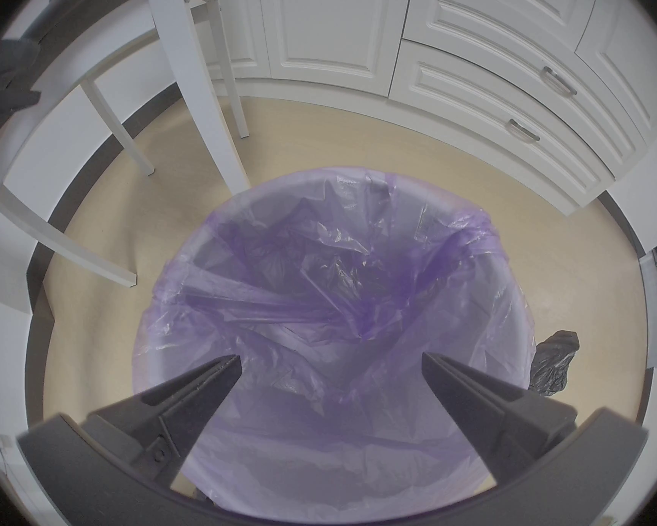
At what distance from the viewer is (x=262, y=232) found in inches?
5.19

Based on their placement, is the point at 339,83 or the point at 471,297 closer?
the point at 471,297

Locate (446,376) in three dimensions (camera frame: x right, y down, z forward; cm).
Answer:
(5.0, 4.8, 6.9)

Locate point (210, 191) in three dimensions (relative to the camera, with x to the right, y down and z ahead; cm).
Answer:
(-28.7, -17.4, 42.0)

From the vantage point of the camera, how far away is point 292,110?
0.557 metres

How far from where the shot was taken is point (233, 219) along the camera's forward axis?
0.115 meters

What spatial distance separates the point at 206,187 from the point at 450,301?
1.757ft

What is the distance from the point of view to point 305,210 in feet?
0.439

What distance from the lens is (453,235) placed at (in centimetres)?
11.9

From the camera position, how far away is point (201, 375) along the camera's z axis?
6.3 cm

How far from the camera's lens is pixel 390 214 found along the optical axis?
5.17 inches

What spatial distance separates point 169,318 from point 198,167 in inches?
21.40

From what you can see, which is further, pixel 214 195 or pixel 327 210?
pixel 214 195

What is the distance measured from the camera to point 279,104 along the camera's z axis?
0.574 m

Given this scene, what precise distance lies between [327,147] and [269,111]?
0.968 ft

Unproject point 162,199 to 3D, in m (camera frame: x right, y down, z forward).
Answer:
(-0.441, -0.168, 0.413)

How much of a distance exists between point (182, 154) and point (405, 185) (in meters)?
0.687

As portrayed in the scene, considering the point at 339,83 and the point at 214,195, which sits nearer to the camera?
the point at 214,195

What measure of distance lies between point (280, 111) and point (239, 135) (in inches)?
6.73

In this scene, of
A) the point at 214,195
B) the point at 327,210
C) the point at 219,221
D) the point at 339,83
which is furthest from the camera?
the point at 339,83

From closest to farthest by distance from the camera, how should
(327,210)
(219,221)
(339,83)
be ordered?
(219,221) → (327,210) → (339,83)

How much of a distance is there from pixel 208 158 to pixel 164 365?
58.1 cm

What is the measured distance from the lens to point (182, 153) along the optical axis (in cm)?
48.1
